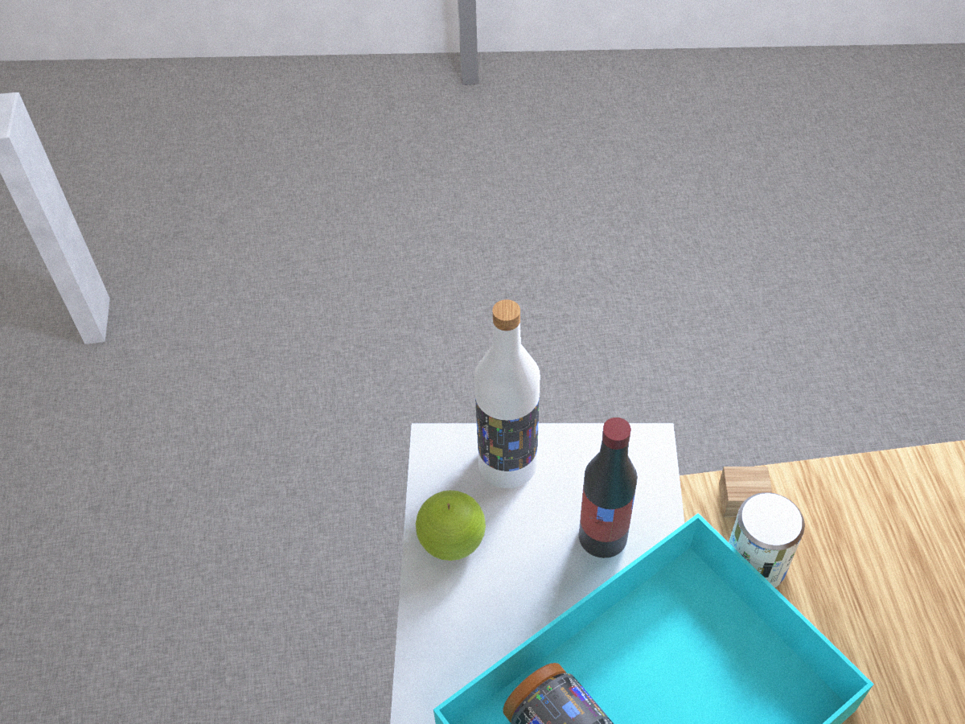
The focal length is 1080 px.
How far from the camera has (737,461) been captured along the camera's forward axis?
95.07 inches

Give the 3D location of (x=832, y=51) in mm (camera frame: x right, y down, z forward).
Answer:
(1084, -962, 3336)

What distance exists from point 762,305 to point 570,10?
1162 mm

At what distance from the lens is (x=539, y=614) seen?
126.2cm

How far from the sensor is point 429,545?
1266 mm

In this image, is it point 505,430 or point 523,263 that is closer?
point 505,430

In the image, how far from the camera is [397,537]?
2315 millimetres

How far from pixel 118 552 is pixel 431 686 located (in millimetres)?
1314

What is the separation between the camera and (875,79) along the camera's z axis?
324.5 centimetres

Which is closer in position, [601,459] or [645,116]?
[601,459]

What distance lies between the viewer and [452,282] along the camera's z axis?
9.091ft

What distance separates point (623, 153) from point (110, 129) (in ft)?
4.95

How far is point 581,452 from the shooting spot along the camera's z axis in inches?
55.17

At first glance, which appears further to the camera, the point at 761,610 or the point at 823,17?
the point at 823,17

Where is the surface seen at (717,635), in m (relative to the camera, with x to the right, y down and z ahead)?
(0.270, 0.315, 1.238)

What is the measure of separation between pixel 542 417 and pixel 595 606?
1288 mm

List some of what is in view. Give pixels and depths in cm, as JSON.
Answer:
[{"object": "block", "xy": [741, 486], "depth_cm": 131.9}, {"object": "bottle", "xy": [507, 404], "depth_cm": 122.8}]

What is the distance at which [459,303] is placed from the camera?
8.944 feet
